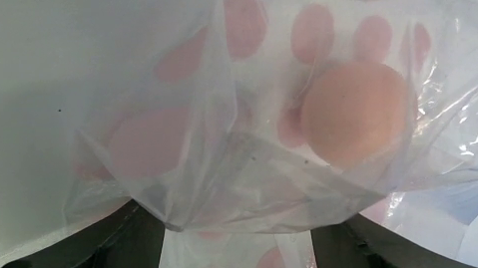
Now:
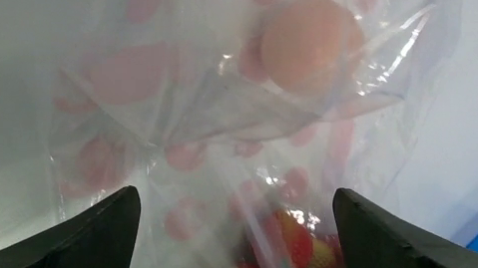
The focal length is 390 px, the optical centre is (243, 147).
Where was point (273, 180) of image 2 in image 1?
hidden
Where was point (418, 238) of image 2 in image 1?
on the gripper
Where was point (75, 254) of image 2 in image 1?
on the gripper
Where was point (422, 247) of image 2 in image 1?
on the gripper
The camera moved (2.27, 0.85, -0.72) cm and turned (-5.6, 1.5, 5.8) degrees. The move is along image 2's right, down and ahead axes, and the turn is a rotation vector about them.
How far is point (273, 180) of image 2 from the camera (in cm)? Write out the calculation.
In image 1: hidden, so can't triangulate
Depth by eye ≈ 24.0 cm
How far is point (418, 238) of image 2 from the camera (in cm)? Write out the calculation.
In image 1: it moves with the camera, so can't triangulate
Depth by eye ≈ 9.4 cm
